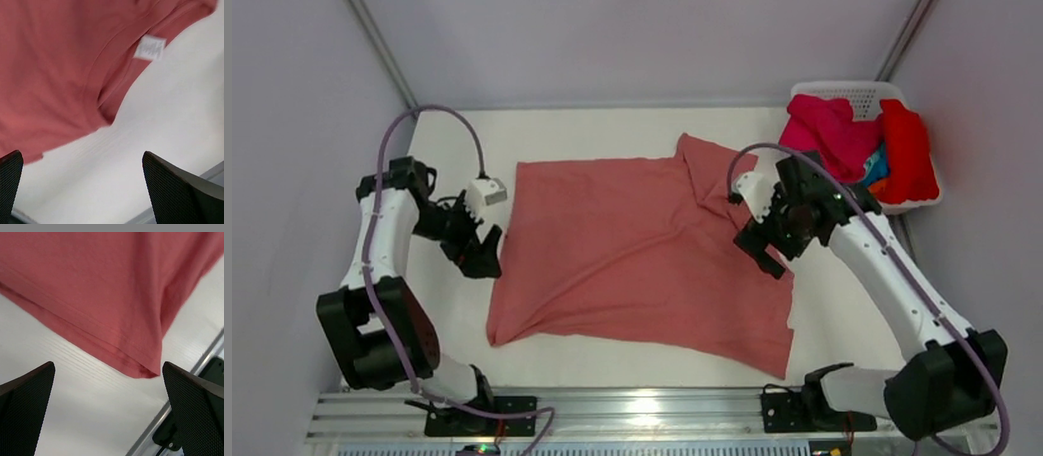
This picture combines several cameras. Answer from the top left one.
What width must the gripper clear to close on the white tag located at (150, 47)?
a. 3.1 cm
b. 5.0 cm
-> a
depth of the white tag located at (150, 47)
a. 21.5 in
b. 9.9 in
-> b
